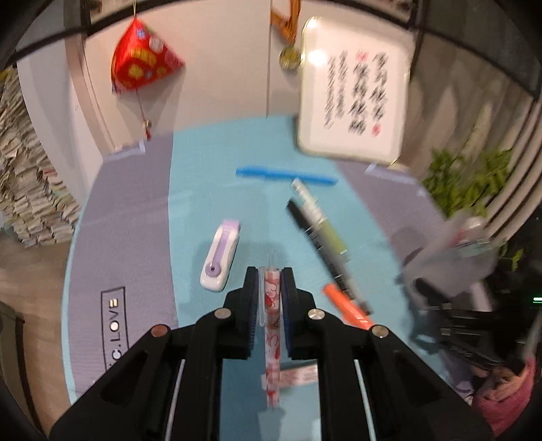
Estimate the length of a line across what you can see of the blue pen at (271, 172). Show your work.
Real size ≈ 14.4 cm
Opposite edges: (236, 169), (337, 180)
Size in pixels = sqrt((337 - 236)^2 + (180 - 169)^2) = 102 px
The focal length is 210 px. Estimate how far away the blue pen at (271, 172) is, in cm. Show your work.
Distance from the camera = focal length * real size / size in pixels = 210 * 14.4 / 102 = 29.6 cm
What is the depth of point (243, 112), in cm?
56.9
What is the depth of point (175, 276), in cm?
19.6
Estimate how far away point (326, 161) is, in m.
0.320
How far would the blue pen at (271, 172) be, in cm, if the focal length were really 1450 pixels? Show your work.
Distance from the camera = focal length * real size / size in pixels = 1450 * 14.4 / 102 = 204.7 cm
